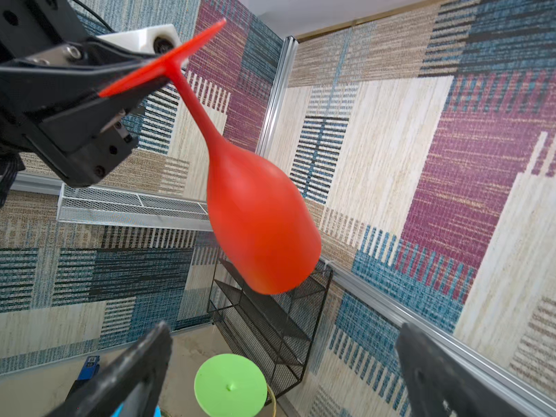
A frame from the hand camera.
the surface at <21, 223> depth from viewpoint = 0.508m
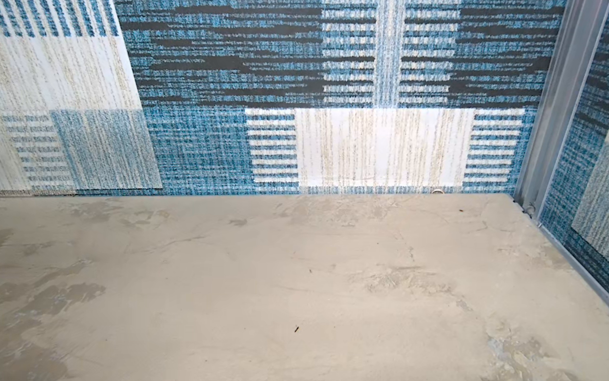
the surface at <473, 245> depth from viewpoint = 0.354m
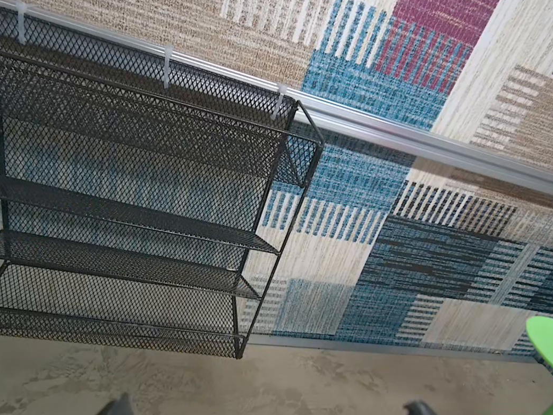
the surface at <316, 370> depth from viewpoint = 0.598m
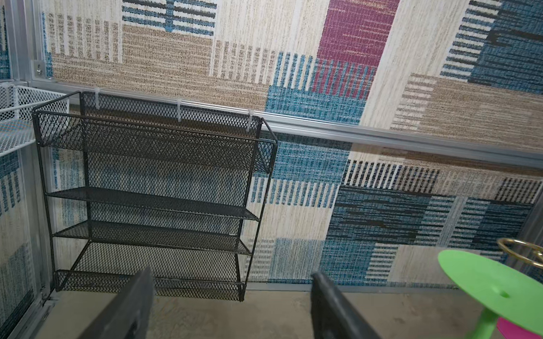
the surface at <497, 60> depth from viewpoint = 0.578m
